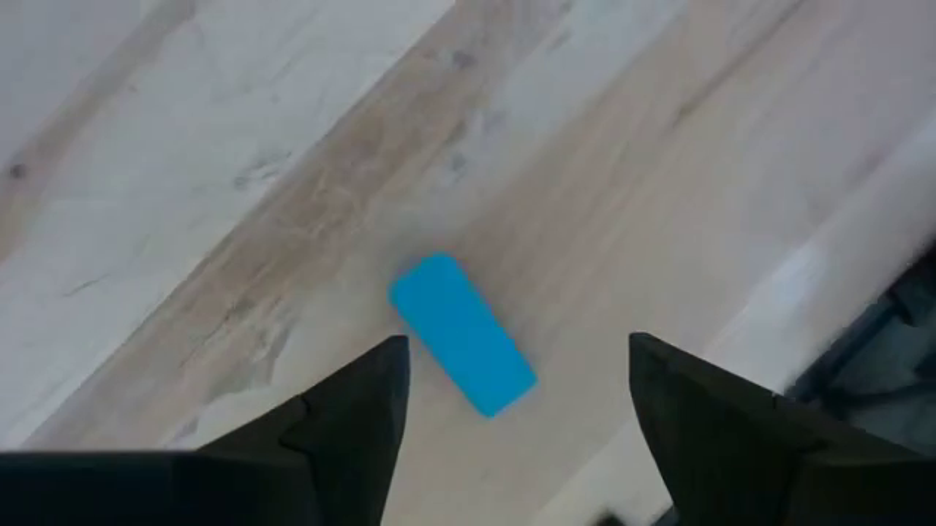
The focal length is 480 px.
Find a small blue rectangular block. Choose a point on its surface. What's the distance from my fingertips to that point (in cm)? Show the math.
Where the fingertips would meet: pixel (515, 350), depth: about 11.0 cm
Small blue rectangular block: pixel (436, 300), depth: about 15.1 cm
Forward = object depth - fingertip depth = 15.1 - 11.0 = 4.1 cm
Right of the fingertips: about -2.1 cm
Down from the fingertips: about -0.9 cm
Total distance = sqrt(forward^2 + right^2 + down^2) = sqrt(4.1^2 + (-2.1)^2 + (-0.9)^2) = 4.7 cm
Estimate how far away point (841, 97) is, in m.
0.180
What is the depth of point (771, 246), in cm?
18.7
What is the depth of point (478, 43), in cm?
14.6
